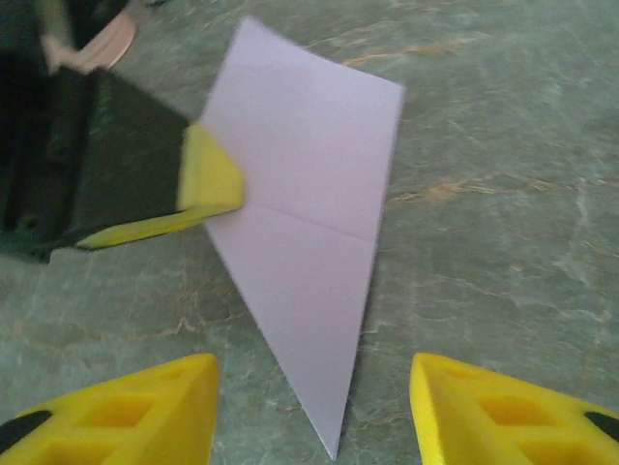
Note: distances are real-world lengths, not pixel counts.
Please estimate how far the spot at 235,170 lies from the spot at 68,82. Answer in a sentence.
The spot at 68,82 lies at a distance from the spot at 235,170 of about 6.6 cm.
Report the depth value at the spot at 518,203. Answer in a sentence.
The spot at 518,203 has a depth from the camera of 17.6 cm.
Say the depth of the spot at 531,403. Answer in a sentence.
The camera sees the spot at 531,403 at a depth of 6.8 cm.
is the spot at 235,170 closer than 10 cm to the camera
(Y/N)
N.
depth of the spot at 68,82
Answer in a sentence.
Looking through the camera, the spot at 68,82 is about 12.8 cm away.
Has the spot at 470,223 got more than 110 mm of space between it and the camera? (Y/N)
Y.
